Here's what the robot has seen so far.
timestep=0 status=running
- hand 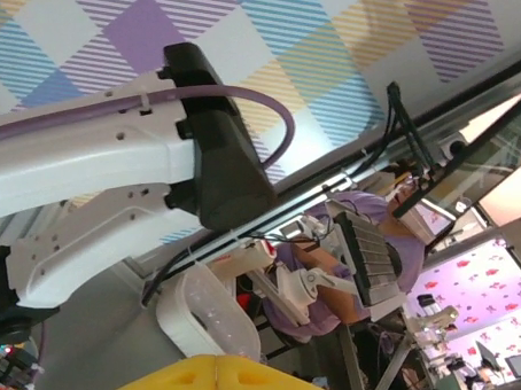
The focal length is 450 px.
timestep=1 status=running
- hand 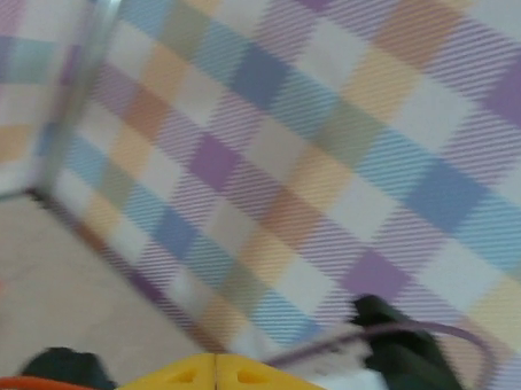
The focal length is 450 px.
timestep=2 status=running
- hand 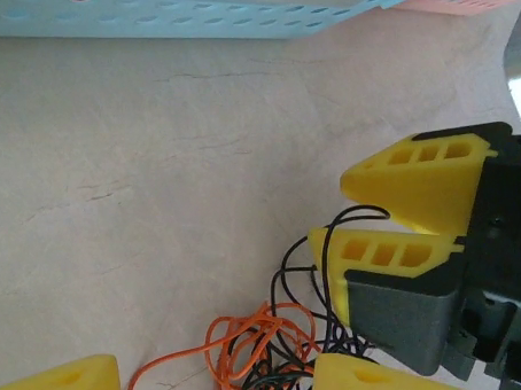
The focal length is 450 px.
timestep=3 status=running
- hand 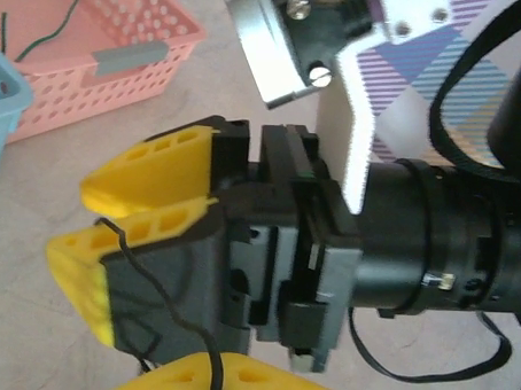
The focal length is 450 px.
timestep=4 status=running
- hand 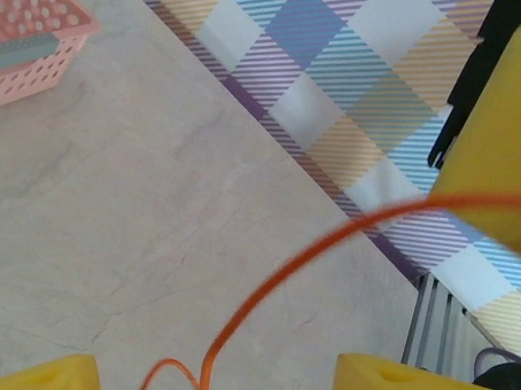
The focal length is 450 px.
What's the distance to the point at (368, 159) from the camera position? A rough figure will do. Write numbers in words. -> Six hundred ninety-six millimetres
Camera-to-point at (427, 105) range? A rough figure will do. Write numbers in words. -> Six hundred forty millimetres
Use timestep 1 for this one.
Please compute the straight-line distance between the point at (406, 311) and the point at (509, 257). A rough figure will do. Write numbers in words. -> One hundred seventy-one millimetres
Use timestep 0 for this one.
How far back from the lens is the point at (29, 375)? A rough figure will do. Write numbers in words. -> Five hundred nineteen millimetres
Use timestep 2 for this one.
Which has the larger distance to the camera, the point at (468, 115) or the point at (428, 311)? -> The point at (468, 115)
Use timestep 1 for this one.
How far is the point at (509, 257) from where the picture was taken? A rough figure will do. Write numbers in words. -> Six hundred eighty-four millimetres
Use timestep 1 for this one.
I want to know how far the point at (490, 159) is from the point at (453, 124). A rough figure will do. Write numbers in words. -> Seventy millimetres
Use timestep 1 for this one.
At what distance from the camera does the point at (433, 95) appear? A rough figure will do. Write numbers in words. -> Six hundred eighty millimetres
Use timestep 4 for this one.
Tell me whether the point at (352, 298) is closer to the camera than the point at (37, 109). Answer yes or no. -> No
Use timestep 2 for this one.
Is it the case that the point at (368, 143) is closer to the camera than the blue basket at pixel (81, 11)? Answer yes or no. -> No
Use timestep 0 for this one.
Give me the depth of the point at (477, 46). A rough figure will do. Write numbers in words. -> Six hundred sixty-one millimetres
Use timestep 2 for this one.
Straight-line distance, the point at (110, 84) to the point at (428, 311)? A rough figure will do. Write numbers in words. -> One hundred thirty-eight millimetres
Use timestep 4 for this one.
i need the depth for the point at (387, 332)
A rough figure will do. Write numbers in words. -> Five hundred thirty-seven millimetres
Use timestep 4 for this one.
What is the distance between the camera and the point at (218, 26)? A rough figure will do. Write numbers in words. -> Seven hundred twenty-one millimetres
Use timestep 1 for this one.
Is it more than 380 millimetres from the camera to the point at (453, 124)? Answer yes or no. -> Yes
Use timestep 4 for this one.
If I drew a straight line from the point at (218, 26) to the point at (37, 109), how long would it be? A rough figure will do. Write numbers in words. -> Four hundred one millimetres
